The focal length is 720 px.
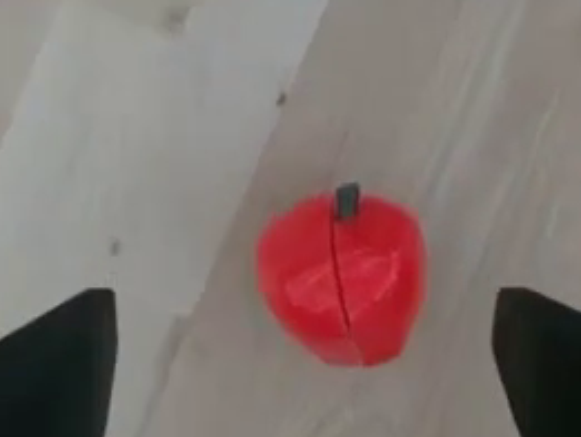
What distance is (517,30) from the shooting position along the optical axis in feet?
0.918

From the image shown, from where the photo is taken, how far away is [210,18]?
269 mm

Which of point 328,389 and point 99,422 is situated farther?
point 328,389

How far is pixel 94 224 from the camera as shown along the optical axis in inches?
10.67

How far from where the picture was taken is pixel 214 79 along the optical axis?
271mm

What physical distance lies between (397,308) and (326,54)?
0.330 feet

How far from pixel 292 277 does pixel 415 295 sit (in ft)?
0.140

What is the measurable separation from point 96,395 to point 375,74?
0.671ft

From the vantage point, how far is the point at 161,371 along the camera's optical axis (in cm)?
27.8

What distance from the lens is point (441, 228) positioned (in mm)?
283

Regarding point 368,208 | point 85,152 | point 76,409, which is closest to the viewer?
point 76,409

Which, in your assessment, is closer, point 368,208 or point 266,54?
point 368,208

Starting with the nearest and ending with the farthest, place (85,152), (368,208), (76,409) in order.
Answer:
(76,409)
(368,208)
(85,152)

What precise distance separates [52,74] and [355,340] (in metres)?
0.147

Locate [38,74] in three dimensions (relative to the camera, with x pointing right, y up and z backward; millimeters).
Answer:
(-95, 54, -265)

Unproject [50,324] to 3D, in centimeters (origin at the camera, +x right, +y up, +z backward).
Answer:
(-3.1, -1.4, -9.1)

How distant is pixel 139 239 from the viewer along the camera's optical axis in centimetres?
27.3

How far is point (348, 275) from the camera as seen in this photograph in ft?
0.763

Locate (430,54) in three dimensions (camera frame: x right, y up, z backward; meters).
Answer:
(0.053, 0.063, -0.278)

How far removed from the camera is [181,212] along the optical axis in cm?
27.4

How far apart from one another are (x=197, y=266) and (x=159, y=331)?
0.095 feet

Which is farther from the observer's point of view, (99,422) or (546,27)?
(546,27)

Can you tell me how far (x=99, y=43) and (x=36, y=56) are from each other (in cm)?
2.4
